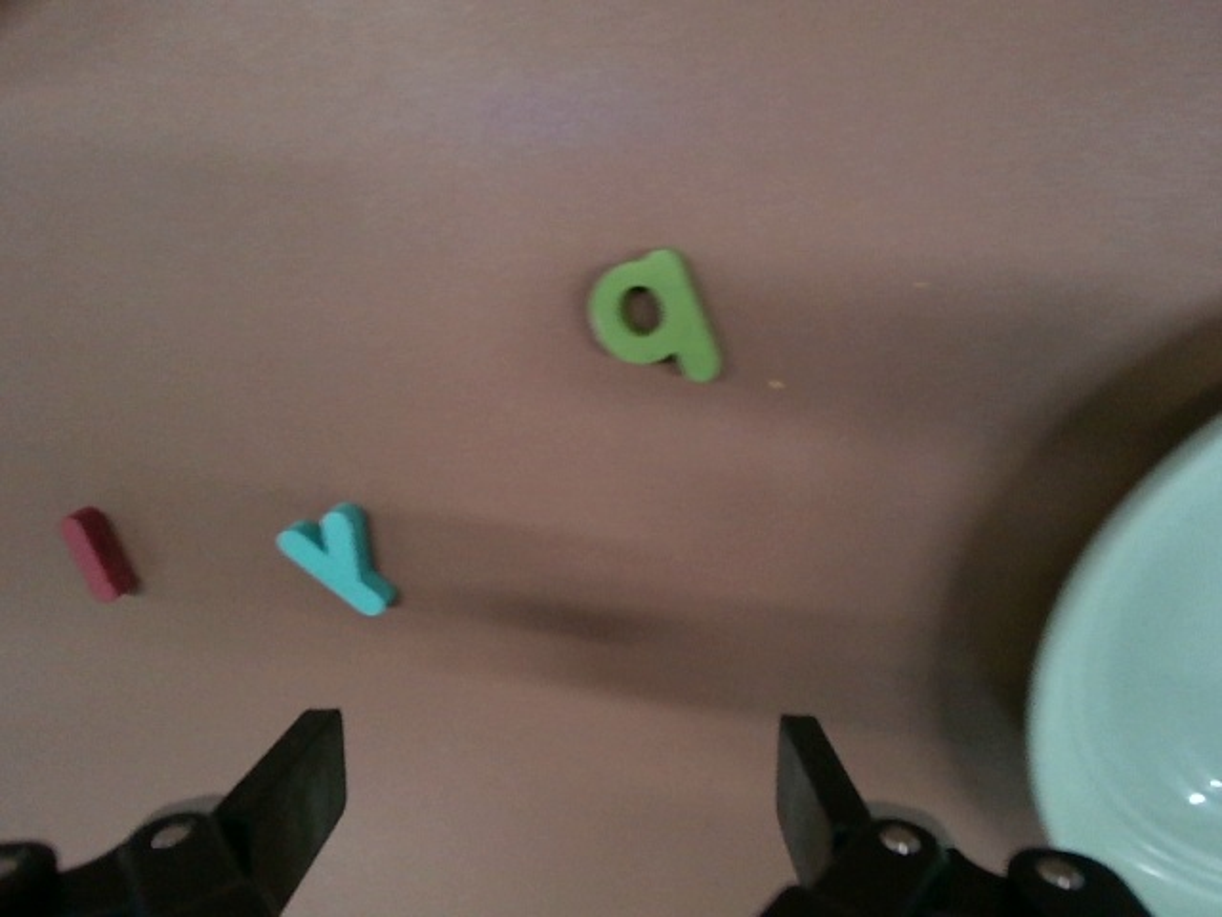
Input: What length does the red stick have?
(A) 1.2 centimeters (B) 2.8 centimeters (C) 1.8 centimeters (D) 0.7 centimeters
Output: (B)
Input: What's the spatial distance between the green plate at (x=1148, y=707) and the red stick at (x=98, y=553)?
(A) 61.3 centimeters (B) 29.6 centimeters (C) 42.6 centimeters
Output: (B)
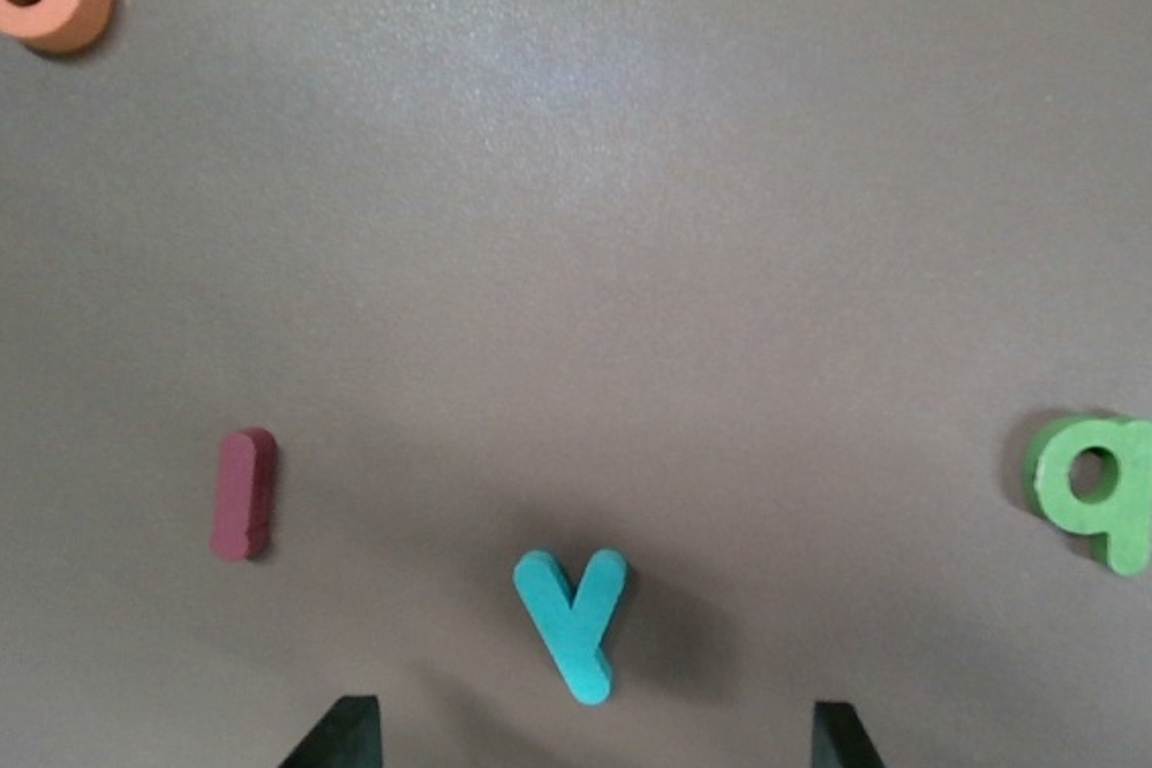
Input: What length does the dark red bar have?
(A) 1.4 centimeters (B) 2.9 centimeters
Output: (B)
